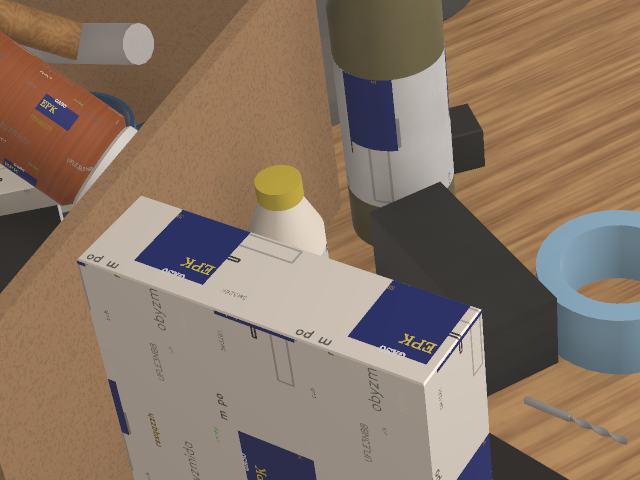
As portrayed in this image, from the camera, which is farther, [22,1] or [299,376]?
[22,1]

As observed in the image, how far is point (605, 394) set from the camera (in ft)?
3.69

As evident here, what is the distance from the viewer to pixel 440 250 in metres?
1.16

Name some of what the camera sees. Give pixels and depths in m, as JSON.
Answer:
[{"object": "block", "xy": [470, 274], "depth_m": 1.137}, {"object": "jar", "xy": [54, 126], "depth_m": 1.048}]

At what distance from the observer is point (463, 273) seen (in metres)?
1.14

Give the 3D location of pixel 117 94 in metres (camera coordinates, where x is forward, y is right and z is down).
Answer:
(1.305, -0.150, -0.108)

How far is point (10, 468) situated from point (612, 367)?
15.81 inches

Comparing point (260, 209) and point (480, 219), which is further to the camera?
point (480, 219)

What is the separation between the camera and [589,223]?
117.7 centimetres

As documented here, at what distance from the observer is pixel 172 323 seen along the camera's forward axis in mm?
845

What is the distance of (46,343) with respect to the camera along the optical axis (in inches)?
37.66

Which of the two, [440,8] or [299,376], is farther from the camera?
[440,8]

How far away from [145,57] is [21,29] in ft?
0.27

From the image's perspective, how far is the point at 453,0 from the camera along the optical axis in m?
1.45

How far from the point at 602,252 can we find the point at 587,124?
0.575ft

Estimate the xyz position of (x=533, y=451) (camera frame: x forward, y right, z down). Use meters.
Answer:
(1.095, 0.133, 0.132)

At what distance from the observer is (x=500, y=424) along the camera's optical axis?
1.11 meters

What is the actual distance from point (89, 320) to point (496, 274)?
283mm
